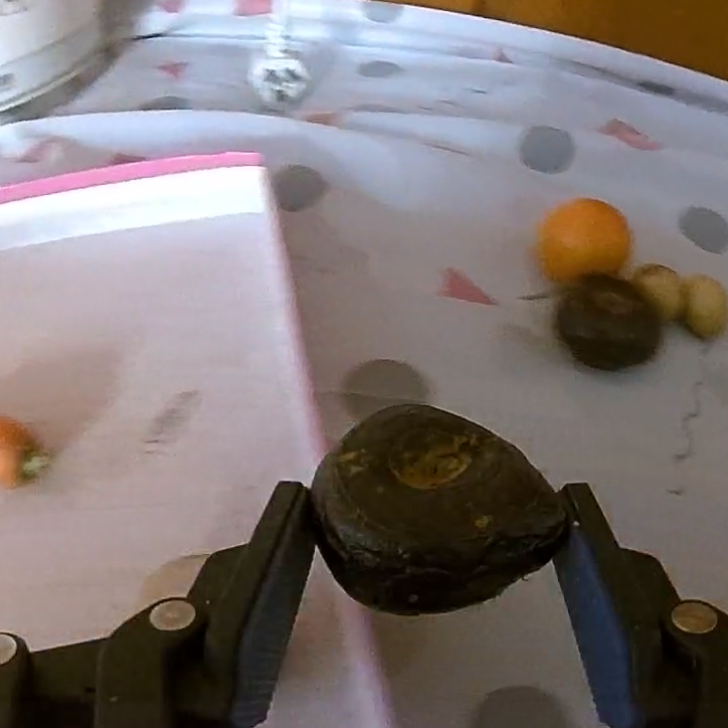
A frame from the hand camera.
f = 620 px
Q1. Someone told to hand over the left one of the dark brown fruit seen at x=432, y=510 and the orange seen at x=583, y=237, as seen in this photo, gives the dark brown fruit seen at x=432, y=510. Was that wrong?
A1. no

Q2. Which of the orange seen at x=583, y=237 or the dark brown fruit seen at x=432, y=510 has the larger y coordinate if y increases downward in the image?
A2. the dark brown fruit

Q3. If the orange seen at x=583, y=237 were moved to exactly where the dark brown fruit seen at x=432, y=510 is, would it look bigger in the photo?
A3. yes

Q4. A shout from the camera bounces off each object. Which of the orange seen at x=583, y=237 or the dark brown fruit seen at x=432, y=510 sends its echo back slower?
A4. the orange

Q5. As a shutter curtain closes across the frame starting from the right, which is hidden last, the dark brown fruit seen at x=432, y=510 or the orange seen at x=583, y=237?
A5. the dark brown fruit

